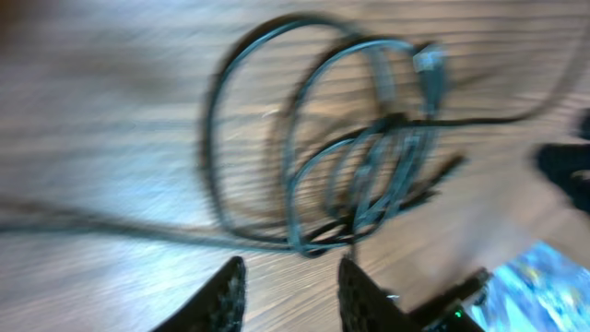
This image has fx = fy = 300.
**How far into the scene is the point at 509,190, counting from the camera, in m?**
0.391 m

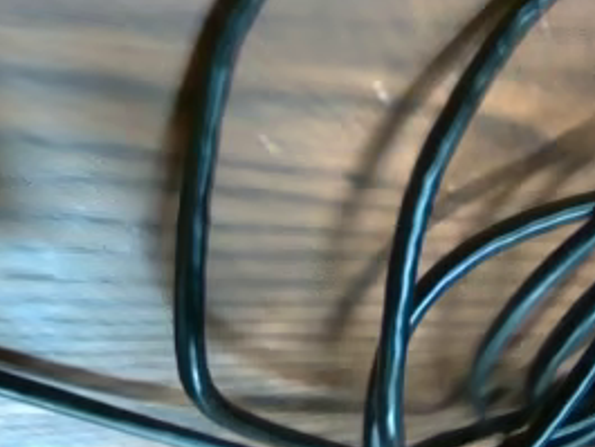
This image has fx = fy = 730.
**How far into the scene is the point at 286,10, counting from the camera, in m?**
0.103 m

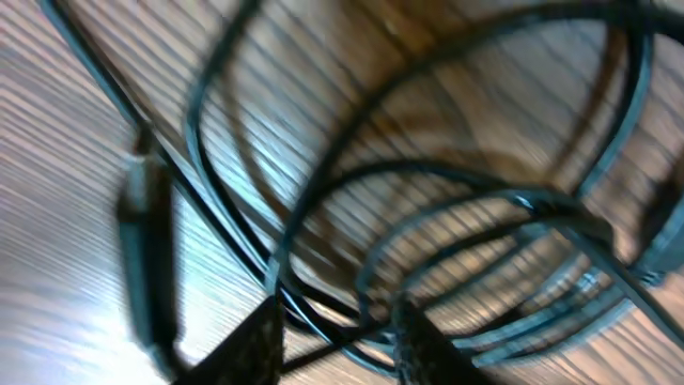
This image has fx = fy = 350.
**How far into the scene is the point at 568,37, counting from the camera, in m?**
0.083 m

